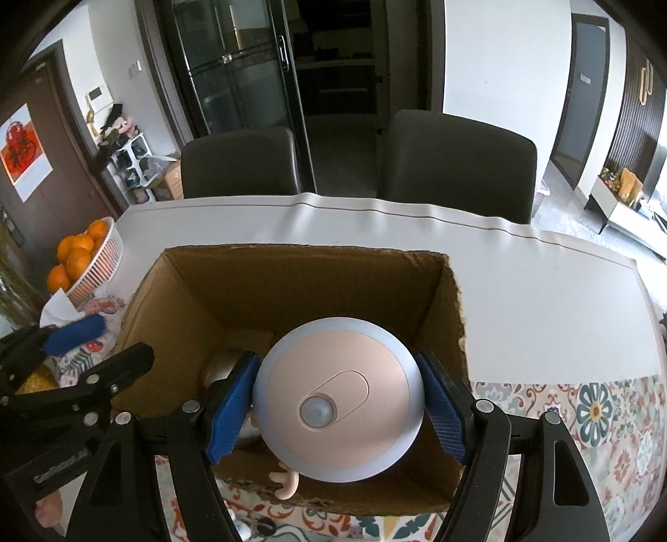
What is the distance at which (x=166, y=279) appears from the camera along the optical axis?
195 millimetres

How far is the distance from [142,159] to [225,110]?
70.6 cm

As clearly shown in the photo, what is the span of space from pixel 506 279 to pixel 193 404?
0.39 metres

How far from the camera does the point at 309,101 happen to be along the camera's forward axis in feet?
8.30

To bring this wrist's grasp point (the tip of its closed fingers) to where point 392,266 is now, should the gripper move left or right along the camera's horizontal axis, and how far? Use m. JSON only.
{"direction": "right", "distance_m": 0.035}

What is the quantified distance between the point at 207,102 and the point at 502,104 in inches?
63.26

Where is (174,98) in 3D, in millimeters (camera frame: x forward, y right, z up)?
(1024, -1008, 1172)

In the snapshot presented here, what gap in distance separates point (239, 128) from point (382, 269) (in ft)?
5.27

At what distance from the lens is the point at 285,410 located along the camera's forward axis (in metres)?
0.09

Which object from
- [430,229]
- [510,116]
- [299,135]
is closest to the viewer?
[430,229]

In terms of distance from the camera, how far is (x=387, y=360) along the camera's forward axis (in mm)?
93

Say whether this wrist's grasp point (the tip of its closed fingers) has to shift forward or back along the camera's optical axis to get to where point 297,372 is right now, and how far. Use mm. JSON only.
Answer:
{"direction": "back", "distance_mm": 39}

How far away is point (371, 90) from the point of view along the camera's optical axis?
7.474ft

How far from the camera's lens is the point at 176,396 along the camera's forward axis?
0.20m

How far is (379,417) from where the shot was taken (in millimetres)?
83

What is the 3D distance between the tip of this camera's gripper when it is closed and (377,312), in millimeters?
93

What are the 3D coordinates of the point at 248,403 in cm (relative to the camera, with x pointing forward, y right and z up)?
(9.5, -3.7, -4.9)

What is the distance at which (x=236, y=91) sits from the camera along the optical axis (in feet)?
3.48

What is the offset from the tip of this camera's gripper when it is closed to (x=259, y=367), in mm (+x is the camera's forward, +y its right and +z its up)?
(-31, -33, 4)

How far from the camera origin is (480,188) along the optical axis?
1.639ft

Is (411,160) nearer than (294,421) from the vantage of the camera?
No

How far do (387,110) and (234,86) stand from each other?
87.9 cm

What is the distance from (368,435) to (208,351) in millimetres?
242

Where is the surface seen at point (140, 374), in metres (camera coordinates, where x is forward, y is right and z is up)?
(0.108, -0.112, -0.050)

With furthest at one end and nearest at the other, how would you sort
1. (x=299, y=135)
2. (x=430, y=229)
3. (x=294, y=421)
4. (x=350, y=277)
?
1. (x=299, y=135)
2. (x=430, y=229)
3. (x=350, y=277)
4. (x=294, y=421)

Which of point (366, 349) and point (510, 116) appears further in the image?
point (510, 116)

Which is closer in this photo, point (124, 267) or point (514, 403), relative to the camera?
point (514, 403)
